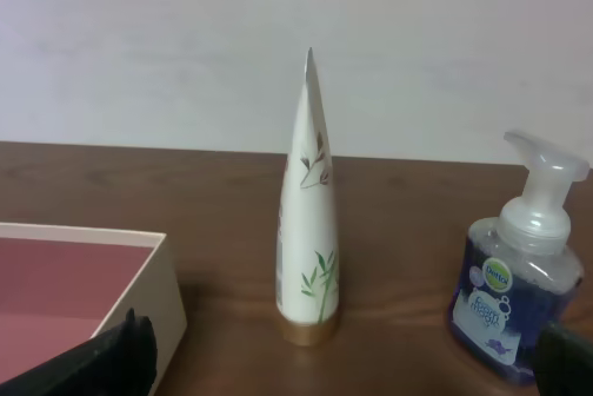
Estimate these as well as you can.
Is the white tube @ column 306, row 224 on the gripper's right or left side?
To line up with the white tube @ column 306, row 224, the gripper must shift left.
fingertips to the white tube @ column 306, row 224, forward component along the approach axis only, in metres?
The fingertips would come level with the white tube @ column 306, row 224 after a forward move of 0.148m.
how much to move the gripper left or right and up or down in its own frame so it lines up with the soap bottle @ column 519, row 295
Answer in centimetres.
The alignment correction needed for the soap bottle @ column 519, row 295 in the gripper's frame is 11.2cm to the right and 8.0cm down.
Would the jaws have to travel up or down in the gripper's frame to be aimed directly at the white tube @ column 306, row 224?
To aim directly at the white tube @ column 306, row 224, the end effector must shift, in its own frame, down.
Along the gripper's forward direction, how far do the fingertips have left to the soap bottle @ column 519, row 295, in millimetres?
The forward offset of the soap bottle @ column 519, row 295 from the gripper's fingertips along the gripper's axis is 129mm.
